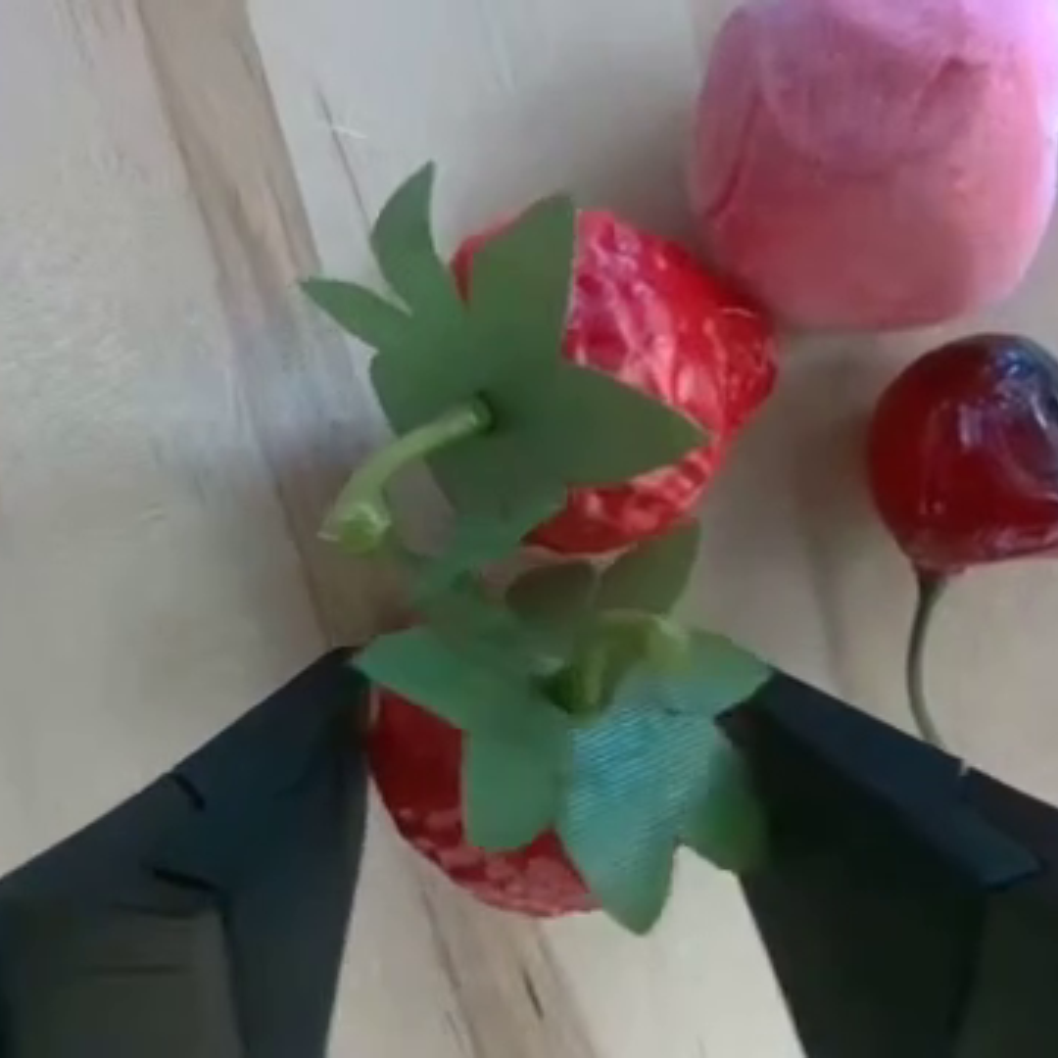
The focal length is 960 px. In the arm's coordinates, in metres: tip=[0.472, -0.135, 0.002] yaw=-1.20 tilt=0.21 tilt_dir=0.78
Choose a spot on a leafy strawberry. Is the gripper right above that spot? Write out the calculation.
Leafy strawberry: pixel (518, 771)
Going straight down, the gripper lands at: (561, 686)
Gap right in the image ≈ -0.003 m
Gap up in the image ≈ 0.002 m
Image right, in the arm's axes = (cos(yaw), sin(yaw)) = (cos(-1.20), sin(-1.20)) = (0.362, -0.932)
Image up, in the arm's axes = (-sin(yaw), cos(yaw)) = (0.932, 0.362)
Move = gap right × image right + gap up × image up = -0.003 × (0.362, -0.932) + 0.002 × (0.932, 0.362) = (0.001, 0.004) m
Goal = tip + move = (0.472, -0.135) + (0.001, 0.004) = (0.473, -0.131) m
Length of the move = √(0.001² + 0.004²) = 0.004 m
Lined up (within 0.02 m)? 0.004 < 0.02, so yes
